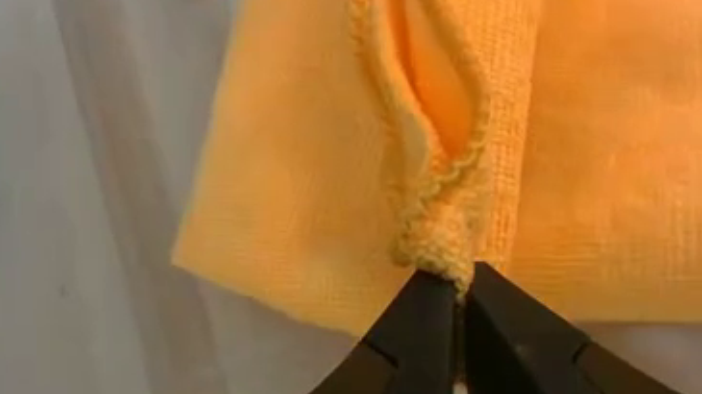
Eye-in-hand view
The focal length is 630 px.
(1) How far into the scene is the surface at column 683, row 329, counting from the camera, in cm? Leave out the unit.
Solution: 11.9
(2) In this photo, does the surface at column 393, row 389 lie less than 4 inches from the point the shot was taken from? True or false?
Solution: True
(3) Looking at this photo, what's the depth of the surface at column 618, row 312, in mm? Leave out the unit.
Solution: 121
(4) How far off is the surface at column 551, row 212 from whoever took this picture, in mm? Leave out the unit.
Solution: 131
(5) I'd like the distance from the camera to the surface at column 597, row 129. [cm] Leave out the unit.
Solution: 13.3
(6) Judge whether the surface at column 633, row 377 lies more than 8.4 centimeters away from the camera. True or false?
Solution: False
